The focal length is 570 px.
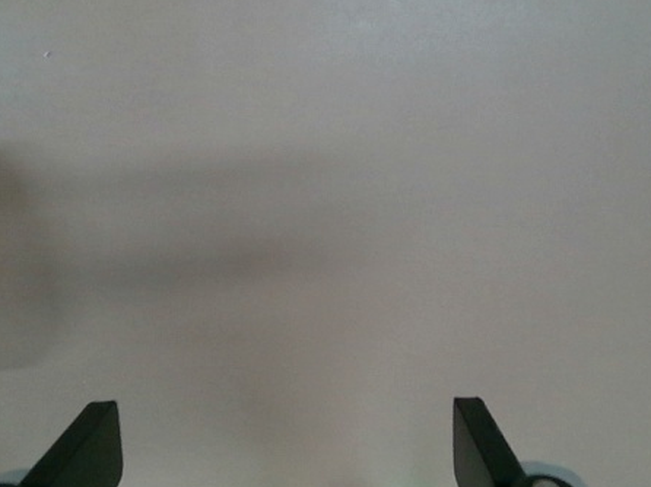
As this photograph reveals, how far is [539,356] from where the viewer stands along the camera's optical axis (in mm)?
666

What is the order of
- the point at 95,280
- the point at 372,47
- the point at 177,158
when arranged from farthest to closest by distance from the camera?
the point at 95,280 > the point at 177,158 > the point at 372,47

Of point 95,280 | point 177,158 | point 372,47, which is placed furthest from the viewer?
point 95,280

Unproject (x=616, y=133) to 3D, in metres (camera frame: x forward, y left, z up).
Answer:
(0.586, -0.307, 0.116)

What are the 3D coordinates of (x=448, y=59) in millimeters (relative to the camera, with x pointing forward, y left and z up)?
(566, -126, 189)

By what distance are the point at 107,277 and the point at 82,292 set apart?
0.116 ft

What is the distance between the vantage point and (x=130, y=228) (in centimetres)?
62.7

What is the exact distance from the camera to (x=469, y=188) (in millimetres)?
607

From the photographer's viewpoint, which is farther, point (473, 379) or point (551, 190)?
point (473, 379)

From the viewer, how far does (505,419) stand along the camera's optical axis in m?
0.692

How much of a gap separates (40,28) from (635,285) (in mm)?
701

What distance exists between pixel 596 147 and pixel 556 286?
159 mm

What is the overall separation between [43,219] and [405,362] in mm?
442

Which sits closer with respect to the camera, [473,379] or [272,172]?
[272,172]

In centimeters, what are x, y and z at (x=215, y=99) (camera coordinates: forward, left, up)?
(58.3, 11.5, 15.1)

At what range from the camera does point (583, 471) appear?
0.712 meters

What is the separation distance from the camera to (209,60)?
0.571m

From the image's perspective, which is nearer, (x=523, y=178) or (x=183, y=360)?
(x=523, y=178)

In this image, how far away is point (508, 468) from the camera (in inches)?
4.60

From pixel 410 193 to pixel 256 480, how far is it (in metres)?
0.409

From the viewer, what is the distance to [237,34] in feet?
1.845

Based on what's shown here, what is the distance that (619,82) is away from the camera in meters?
0.571

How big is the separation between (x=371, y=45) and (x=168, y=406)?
48.0cm
